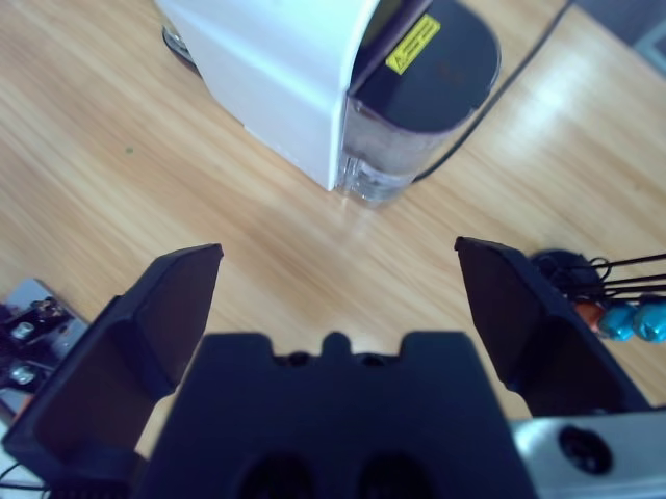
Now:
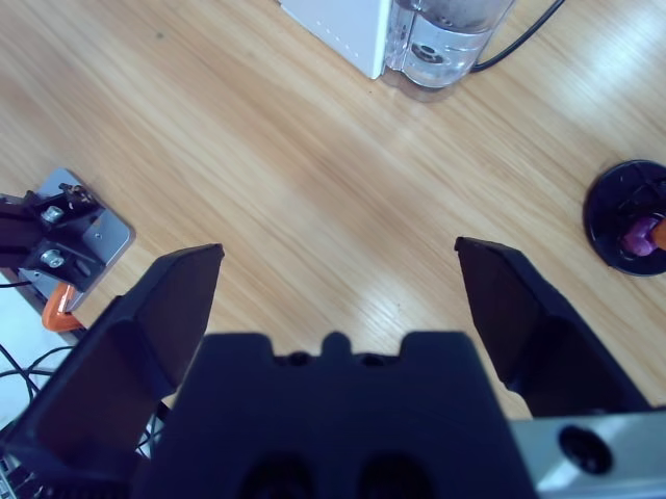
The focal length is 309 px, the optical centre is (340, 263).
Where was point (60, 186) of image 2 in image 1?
[32, 304]
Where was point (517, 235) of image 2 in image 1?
[457, 317]
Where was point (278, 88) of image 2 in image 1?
[244, 198]
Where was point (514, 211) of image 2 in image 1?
[455, 297]
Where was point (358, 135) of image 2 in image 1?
[318, 237]
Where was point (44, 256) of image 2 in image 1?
[14, 374]
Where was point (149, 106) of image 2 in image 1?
[119, 215]
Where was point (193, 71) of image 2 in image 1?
[162, 183]
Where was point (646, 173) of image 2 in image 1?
[556, 262]
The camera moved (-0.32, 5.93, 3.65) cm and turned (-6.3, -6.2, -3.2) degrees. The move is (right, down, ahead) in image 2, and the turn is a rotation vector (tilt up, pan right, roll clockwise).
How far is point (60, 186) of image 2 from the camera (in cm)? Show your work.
Same point in image 1: (32, 304)
Lens distortion: too large to triangulate
Estimated depth ≈ 27.2 cm
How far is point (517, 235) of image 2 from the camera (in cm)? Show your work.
Same point in image 1: (457, 317)
Lens distortion: small
Without the rotation = (457, 317) rotated by (6.3, 6.2, 3.2) degrees = (493, 292)
Parallax in y = 292 - 235 = 57 px
Pixels from centre = 292 - 263 = 29 px
Depth = (focal length · move down - pixels from centre · move ahead) / parallax = (309 · 5.93 - 29 · 3.65) / 57 = (1832.37 - 105.85) / 57 = 1726.52 / 57 = 30.3 cm
